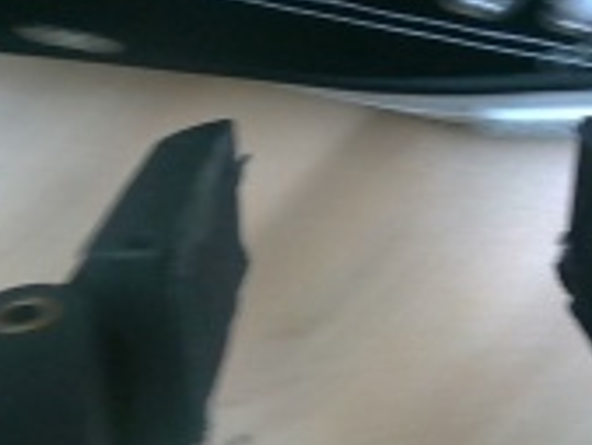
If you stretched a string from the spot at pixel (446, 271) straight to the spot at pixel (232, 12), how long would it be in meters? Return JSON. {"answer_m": 0.072}
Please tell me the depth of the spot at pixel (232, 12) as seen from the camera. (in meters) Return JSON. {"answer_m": 0.134}
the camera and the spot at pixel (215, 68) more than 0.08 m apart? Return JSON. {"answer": true}
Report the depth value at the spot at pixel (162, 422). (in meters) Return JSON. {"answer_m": 0.085}
